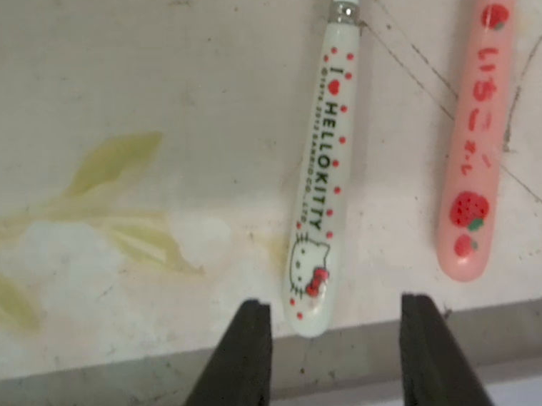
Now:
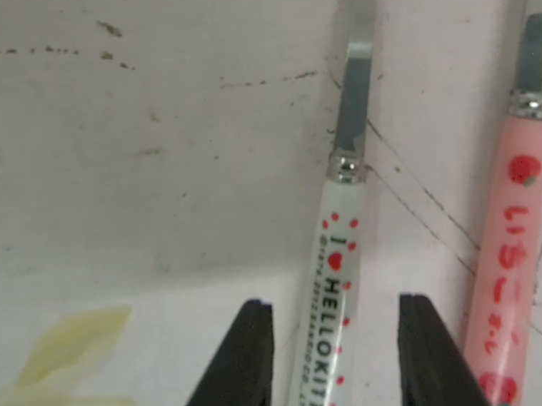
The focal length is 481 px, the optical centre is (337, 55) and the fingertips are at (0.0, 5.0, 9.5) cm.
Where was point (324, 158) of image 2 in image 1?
[326, 11]
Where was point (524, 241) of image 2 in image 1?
[495, 78]
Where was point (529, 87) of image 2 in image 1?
out of view
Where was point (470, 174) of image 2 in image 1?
[451, 33]
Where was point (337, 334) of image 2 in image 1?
[335, 149]
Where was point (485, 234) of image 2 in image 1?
[462, 80]
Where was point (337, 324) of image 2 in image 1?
[335, 141]
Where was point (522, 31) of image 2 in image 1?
out of view
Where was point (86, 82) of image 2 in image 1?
out of view
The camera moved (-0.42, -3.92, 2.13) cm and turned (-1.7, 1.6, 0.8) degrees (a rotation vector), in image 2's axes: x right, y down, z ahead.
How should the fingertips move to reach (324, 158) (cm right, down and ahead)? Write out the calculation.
Match in image 1: (326, 11)
Lens distortion: small
Corrected for the turn = (326, 11) rotated by (1.7, -1.6, -0.8) degrees = (312, -3)
Disparity in y = -3 - 158 = -161 px
Pixels from centre = -3 - 55 = -58 px
Depth = (focal length * move down - pixels from centre * move ahead) / disparity = (481 * (-3.92) - (-58) * 2.13) / (-161) = (-1885.52 - (-123.54)) / (-161) = -1761.98 / (-161) = 10.9 cm
Right of the camera: about -0.3 cm
Down from the camera: about 2.2 cm
Offset = (right, down, depth) - fingertips = (-0.3, 2.2, 10.9) - (0.0, 5.0, 9.5) = (-0.3, -2.8, 1.4) cm
Between the fingers? no
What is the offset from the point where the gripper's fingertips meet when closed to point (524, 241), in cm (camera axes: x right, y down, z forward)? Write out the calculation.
Match in image 1: (495, 78)
Lens distortion: small
Corrected for the turn = (495, 78) rotated by (1.7, -1.6, -0.8) degrees = (480, 61)
Disparity in y = 61 - 241 = -180 px
Pixels from centre = 61 - 55 = 6 px
Depth = (focal length * move down - pixels from centre * move ahead) / disparity = (481 * (-3.92) - 6 * 2.13) / (-180) = (-1885.52 - 12.78) / (-180) = -1898.3 / (-180) = 10.5 cm
Right of the camera: about 4.1 cm
Down from the camera: about 3.9 cm
Offset = (right, down, depth) - fingertips = (4.1, 3.9, 10.5) - (0.0, 5.0, 9.5) = (4.1, -1.1, 1.0) cm
Between the fingers? maybe
